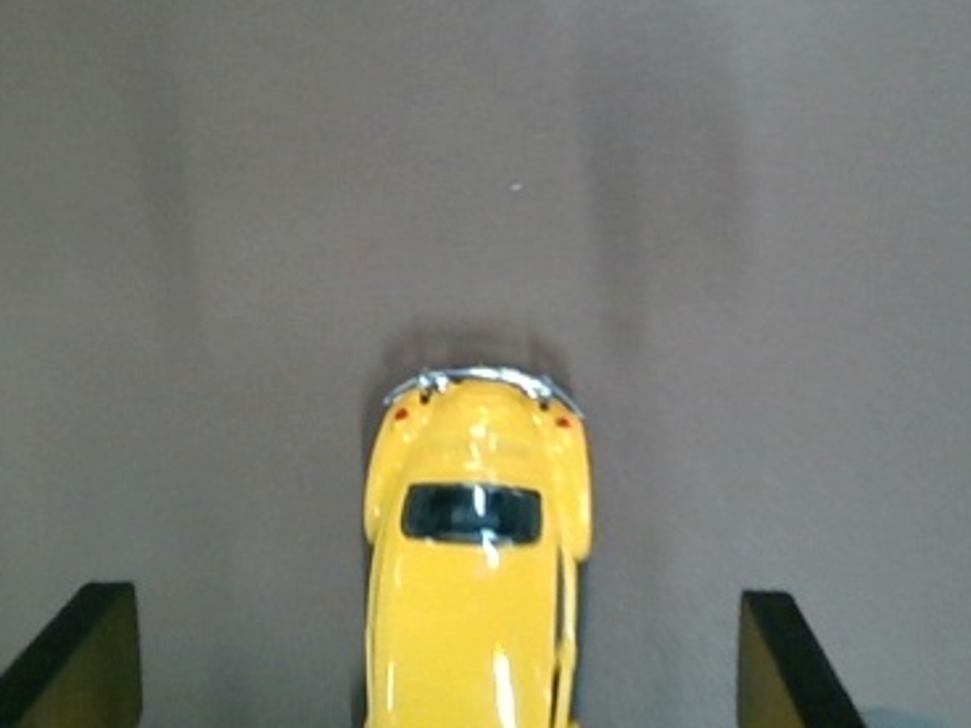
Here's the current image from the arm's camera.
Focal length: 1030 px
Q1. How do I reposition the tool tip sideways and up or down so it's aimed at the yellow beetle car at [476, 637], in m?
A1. right 0.004, down 0.013

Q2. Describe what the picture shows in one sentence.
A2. A shiny yellow toy car with a chrome bumper sits on a plain grey surface, partly cut off by the bottom of the frame, with dark-edged gripper fingers at the two lower corners.

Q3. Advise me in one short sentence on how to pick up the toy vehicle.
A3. Grip it gently across both sides of its body and lift it straight up, avoiding the bumper.

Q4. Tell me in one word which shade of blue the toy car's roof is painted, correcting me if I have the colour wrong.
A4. Yellow

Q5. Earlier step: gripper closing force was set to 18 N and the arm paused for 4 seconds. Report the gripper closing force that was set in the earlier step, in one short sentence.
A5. The gripper closing force was set to 18 N.

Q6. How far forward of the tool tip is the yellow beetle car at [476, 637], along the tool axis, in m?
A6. 0.018

